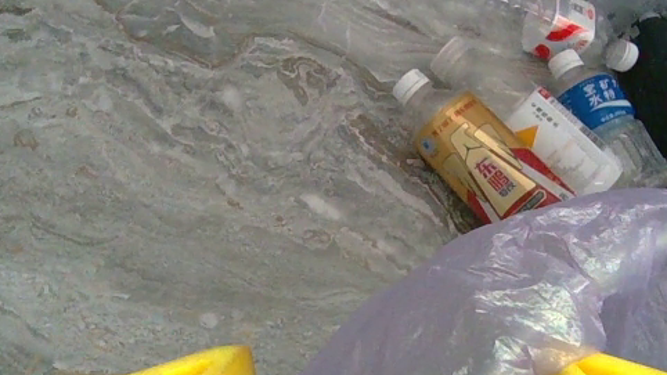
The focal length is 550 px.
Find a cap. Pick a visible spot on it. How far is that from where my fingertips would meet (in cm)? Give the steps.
Where the fingertips would meet: at (388, 373), depth ~ 9.3 cm
Cap: at (415, 79), depth ~ 44.4 cm
Ahead = object depth - fingertip depth = 44.4 - 9.3 = 35.1 cm
Right of the fingertips ~ 2.8 cm
Down from the fingertips ~ -10.8 cm
Total distance = sqrt(ahead**2 + right**2 + down**2) = sqrt(35.1**2 + 2.8**2 + (-10.8)**2) = 36.8 cm
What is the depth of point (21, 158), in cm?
34.4
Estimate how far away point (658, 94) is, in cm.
56.1
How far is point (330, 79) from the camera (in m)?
0.47
